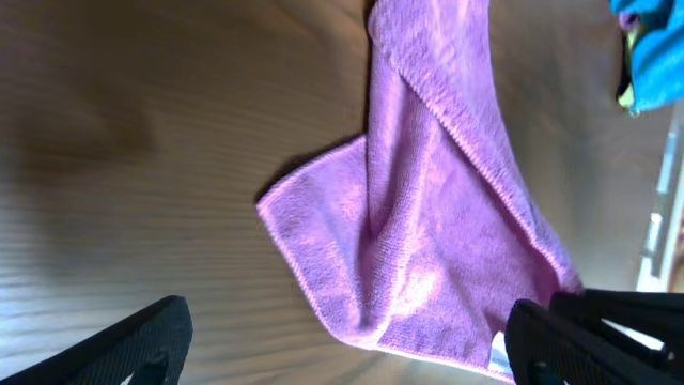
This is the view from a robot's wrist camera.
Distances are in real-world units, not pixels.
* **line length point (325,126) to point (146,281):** 11.3 centimetres.
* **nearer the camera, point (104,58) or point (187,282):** Point (104,58).
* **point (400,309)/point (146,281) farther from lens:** Point (400,309).
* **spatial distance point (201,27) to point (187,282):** 11.1 centimetres.
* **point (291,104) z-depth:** 17.6 centimetres.
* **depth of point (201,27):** 14.4 centimetres.
